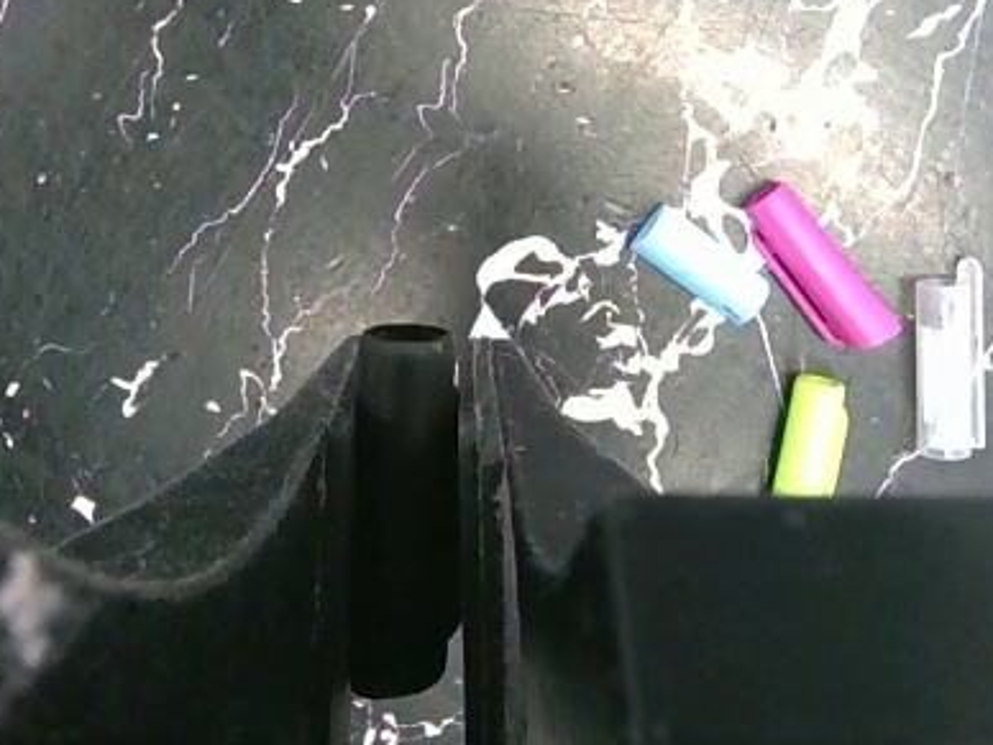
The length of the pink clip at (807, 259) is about 1.6 in.
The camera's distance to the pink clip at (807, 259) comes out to 8.6 in.
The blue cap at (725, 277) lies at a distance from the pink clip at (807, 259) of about 0.7 in.
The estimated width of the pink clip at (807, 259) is 0.6 in.
